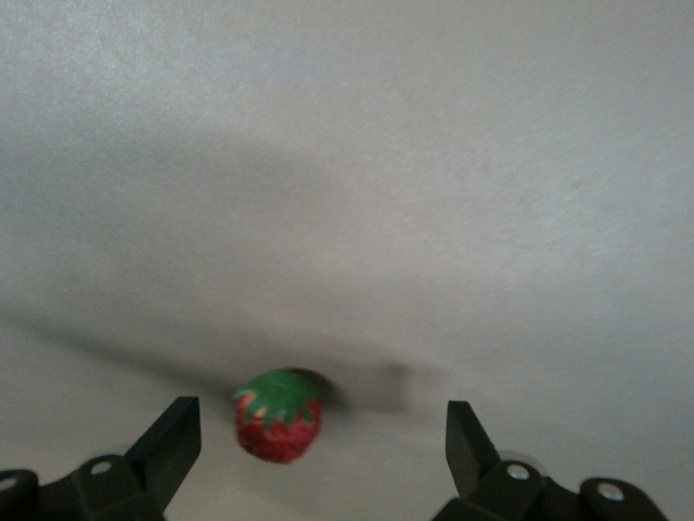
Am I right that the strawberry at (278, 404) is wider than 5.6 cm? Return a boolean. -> False
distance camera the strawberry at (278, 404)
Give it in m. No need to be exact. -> Roughly 0.14 m.
